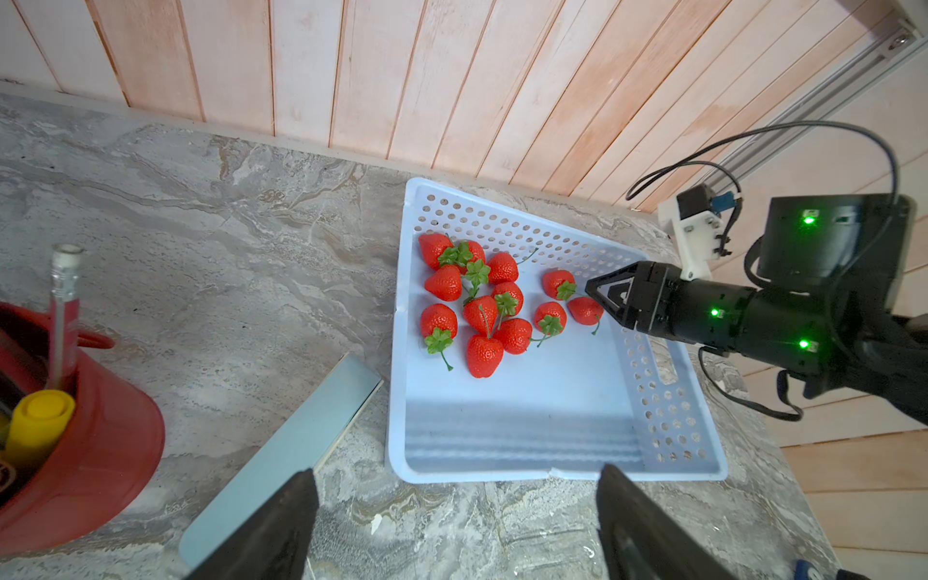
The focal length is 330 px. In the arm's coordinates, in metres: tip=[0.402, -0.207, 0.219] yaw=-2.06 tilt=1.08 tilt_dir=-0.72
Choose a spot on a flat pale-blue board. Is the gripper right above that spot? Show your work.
Flat pale-blue board: pixel (292, 442)
Spot straight below the gripper: (355, 502)
Gap right in the image ≈ -0.052 m
Gap up in the image ≈ 0.029 m
Image right, in the arm's axes = (cos(yaw), sin(yaw)) = (cos(-2.06), sin(-2.06)) = (-0.470, -0.883)
Image up, in the arm's axes = (-sin(yaw), cos(yaw)) = (0.883, -0.470)
Move = gap right × image right + gap up × image up = -0.052 × (-0.470, -0.883) + 0.029 × (0.883, -0.470) = (0.050, 0.032) m
Goal = tip + move = (0.402, -0.207) + (0.050, 0.032) = (0.452, -0.175) m
Distance to move = √(0.050² + 0.032²) = 0.059 m
Lined up (within 0.02 m)? 0.059 ≥ 0.02, so no
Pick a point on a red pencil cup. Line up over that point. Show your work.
Red pencil cup: pixel (100, 451)
Spot straight below the gripper: (355, 502)
Gap right in the image ≈ -0.132 m
Gap up in the image ≈ 0.016 m
Image right, in the arm's axes = (cos(yaw), sin(yaw)) = (cos(-2.06), sin(-2.06)) = (-0.470, -0.883)
Image up, in the arm's axes = (-sin(yaw), cos(yaw)) = (0.883, -0.470)
Move = gap right × image right + gap up × image up = -0.132 × (-0.470, -0.883) + 0.016 × (0.883, -0.470) = (0.076, 0.109) m
Goal = tip + move = (0.402, -0.207) + (0.076, 0.109) = (0.478, -0.098) m
Distance to move = √(0.076² + 0.109²) = 0.133 m
Lined up to begin with (within 0.02 m)? 0.133 ≥ 0.02, so no
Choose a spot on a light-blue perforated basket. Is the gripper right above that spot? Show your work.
Light-blue perforated basket: pixel (398, 352)
Spot straight below the gripper: (355, 502)
Gap right in the image ≈ 0.005 m
Gap up in the image ≈ 0.084 m
Image right, in the arm's axes = (cos(yaw), sin(yaw)) = (cos(-2.06), sin(-2.06)) = (-0.470, -0.883)
Image up, in the arm's axes = (-sin(yaw), cos(yaw)) = (0.883, -0.470)
Move = gap right × image right + gap up × image up = 0.005 × (-0.470, -0.883) + 0.084 × (0.883, -0.470) = (0.072, -0.044) m
Goal = tip + move = (0.402, -0.207) + (0.072, -0.044) = (0.474, -0.251) m
Distance to move = √(0.072² + (-0.044)²) = 0.084 m
Lined up (within 0.02 m)? 0.084 ≥ 0.02, so no
